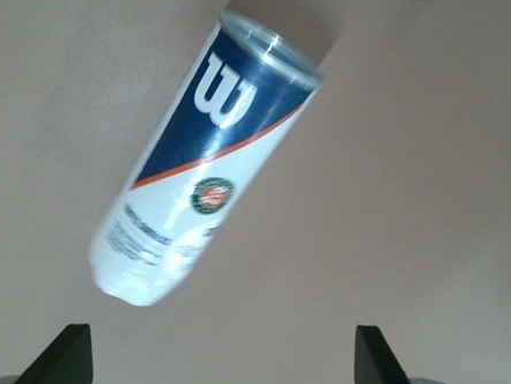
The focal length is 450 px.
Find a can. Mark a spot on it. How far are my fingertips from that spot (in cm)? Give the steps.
Where the fingertips would meet: pixel (224, 351), depth ≈ 16.4 cm
Can: pixel (250, 85), depth ≈ 24.0 cm
Forward = object depth − fingertip depth = 24.0 − 16.4 = 7.6 cm
Right of the fingertips ≈ 0.9 cm
Down from the fingertips ≈ -11.4 cm
Distance = √(forward² + right² + down²) = √(7.6² + 0.9² + (-11.4)²) = 13.7 cm
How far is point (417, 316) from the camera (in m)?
0.433
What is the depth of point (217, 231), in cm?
37.9
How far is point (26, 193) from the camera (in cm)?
35.6
